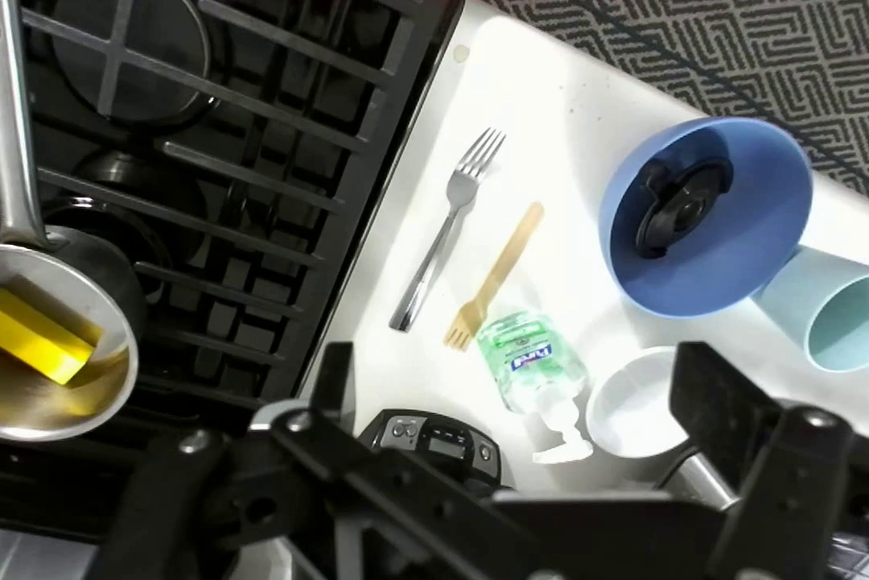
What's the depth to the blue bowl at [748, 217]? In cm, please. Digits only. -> 53.2
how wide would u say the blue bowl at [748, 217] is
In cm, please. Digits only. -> 18.2
